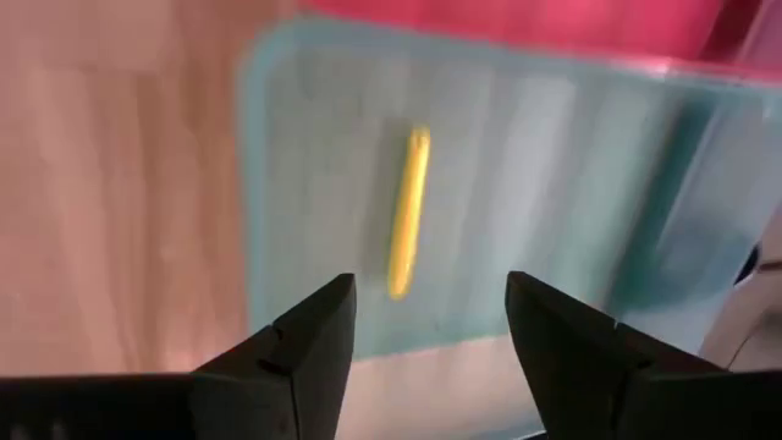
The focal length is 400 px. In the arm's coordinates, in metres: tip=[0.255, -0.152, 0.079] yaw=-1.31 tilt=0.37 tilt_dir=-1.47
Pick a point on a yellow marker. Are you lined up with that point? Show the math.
Yellow marker: pixel (409, 210)
Where the gripper would land: (352, 186)
Offset right in the image ≈ 0.027 m
Offset up in the image ≈ -0.014 m
Image right, in the arm's axes = (cos(yaw), sin(yaw)) = (cos(-1.31), sin(-1.31)) = (0.258, -0.966)
Image up, in the arm's axes = (-sin(yaw), cos(yaw)) = (0.966, 0.258)
Move = offset right · image right + offset up · image up = 0.027 · (0.258, -0.966) + (-0.014) · (0.966, 0.258) = (-0.007, -0.030) m
Target = tip + move = (0.255, -0.152) + (-0.007, -0.030) = (0.248, -0.182) m
Length of the move = √((-0.007)² + (-0.030)²) = 0.031 m
Lined up (within 0.02 m)? 0.031 ≥ 0.02, so no
